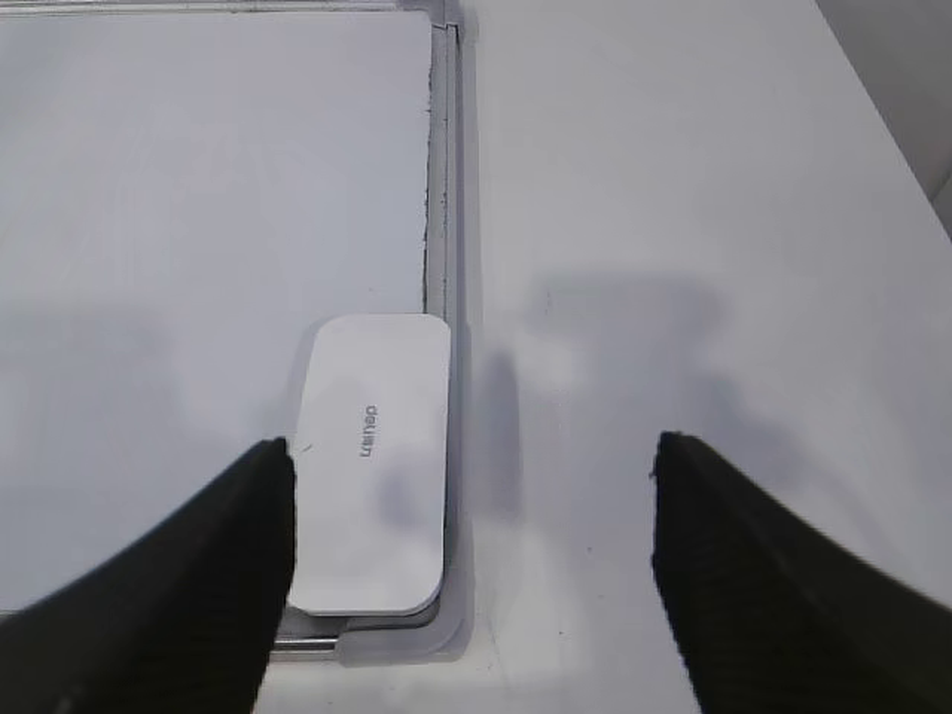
Question: Determine whether the eraser at pixel (371, 464) is positioned to the right of the gripper in the frame. (Y/N)
Answer: N

Question: How far ahead of your fingertips is the eraser at pixel (371, 464), counting only the way the gripper faces?
Answer: approximately 13.7 centimetres

